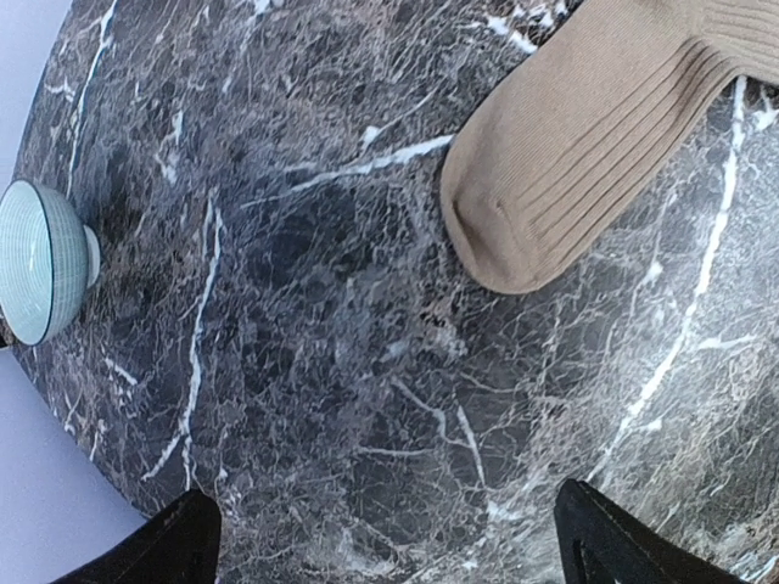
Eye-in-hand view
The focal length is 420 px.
The gap from the gripper tips to the tan ribbed fabric sock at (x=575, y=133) is around 157 millimetres.
